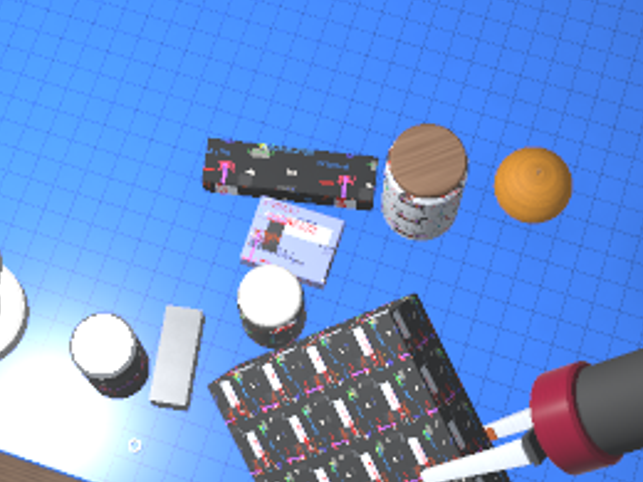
the box located at [293, 241] further than 4 m from cam
Return JSON.
=> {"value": false}
Give me the range from the camera to the can located at [110, 354]. In m, please. Return JSON.
=> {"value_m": 1.40}
How far does the jar located at [424, 181] lie from the point of view of this shot? In m, please. Return JSON.
=> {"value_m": 1.42}
The block located at [176, 359] is how far from the camera? In m, please. Return JSON.
=> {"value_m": 1.49}
In this picture, how far from the camera is point [176, 255]? In m, please. Return JSON.
=> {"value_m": 1.56}
